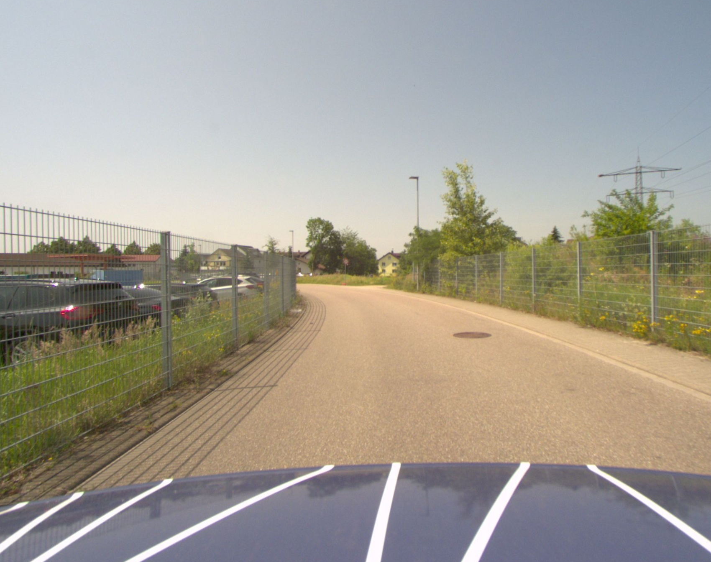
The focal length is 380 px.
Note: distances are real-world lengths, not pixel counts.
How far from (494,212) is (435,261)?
16.1ft

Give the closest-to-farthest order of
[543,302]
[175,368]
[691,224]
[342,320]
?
[175,368], [543,302], [342,320], [691,224]

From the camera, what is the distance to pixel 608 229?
15971 millimetres

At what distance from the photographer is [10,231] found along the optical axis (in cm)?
326

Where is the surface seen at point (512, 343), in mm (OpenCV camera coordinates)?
(3429, 1350, 7876)

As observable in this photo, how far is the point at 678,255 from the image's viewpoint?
16079 millimetres

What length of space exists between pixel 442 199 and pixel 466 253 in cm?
338

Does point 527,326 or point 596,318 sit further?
point 527,326

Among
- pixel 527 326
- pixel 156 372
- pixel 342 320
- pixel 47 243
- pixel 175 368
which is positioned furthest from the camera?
pixel 342 320

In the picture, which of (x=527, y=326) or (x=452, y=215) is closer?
(x=527, y=326)

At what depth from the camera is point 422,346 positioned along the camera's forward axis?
818 cm

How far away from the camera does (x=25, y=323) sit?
11.0 feet

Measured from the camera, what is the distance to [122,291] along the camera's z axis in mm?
4509

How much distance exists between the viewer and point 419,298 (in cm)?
2089

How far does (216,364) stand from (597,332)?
7889mm

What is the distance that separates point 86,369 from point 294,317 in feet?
31.8

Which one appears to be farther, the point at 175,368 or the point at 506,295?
the point at 506,295

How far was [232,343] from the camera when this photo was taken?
771cm

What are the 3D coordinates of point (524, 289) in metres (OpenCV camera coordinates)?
(6.51, 0.32, 13.83)

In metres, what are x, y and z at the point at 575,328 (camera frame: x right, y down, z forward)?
(5.27, 1.12, 8.53)

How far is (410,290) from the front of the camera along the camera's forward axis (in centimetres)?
2631

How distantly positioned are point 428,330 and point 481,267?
951 cm

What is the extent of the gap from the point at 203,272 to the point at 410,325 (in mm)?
6625
